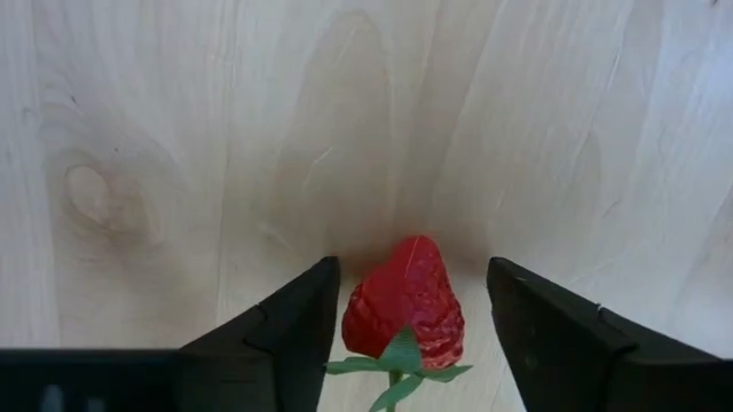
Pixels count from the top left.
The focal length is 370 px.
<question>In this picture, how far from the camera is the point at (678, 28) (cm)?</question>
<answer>9.2 cm.</answer>
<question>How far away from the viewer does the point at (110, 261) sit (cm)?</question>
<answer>10.1 cm.</answer>
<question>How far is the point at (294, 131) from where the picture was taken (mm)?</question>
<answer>93 mm.</answer>
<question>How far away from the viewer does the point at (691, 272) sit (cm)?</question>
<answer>11.8 cm.</answer>
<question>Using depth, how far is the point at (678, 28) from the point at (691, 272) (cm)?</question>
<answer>7.5 cm.</answer>
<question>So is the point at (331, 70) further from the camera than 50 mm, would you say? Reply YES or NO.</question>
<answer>YES.</answer>
